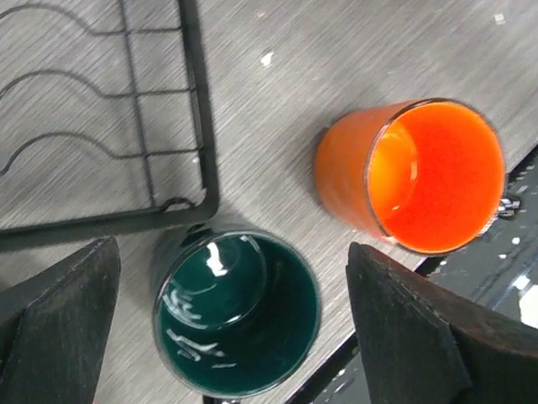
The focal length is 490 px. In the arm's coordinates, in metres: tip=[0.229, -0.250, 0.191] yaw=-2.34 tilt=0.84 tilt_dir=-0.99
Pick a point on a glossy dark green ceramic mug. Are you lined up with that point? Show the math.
Glossy dark green ceramic mug: at (234, 282)
Spot straight below the gripper: (182, 212)
Error right in the picture ≈ 0.043 m
Error up in the picture ≈ -0.054 m
Picture right, in the arm's axes = (cos(yaw), sin(yaw)) = (cos(-2.34), sin(-2.34)) = (-0.696, -0.718)
Picture up, in the arm's axes = (-sin(yaw), cos(yaw)) = (0.718, -0.696)
Move = error right · picture right + error up · picture up = 0.043 · (-0.696, -0.718) + (-0.054) · (0.718, -0.696) = (-0.069, 0.007) m
New position = tip + move = (0.229, -0.250) + (-0.069, 0.007) = (0.160, -0.243) m
Length of the move = √((-0.069)² + 0.007²) = 0.069 m
Lined up (within 0.02 m)? 0.069 ≥ 0.02, so no
